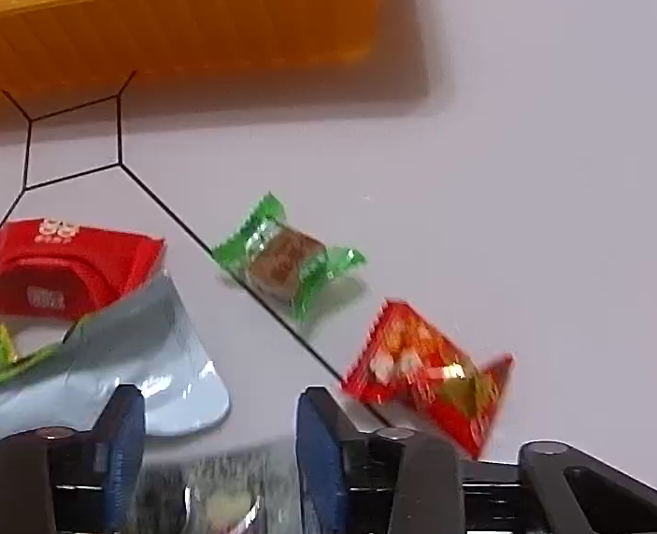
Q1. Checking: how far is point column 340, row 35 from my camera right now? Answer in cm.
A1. Depth: 28.5 cm.

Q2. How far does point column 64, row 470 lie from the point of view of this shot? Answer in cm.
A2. 8.9 cm, roughly.

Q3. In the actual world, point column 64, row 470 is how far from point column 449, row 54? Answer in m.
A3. I'd say 0.258 m.

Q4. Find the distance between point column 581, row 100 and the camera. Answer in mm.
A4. Its depth is about 274 mm.

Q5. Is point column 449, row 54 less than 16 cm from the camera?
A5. Nope

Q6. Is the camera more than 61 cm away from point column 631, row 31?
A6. Nope

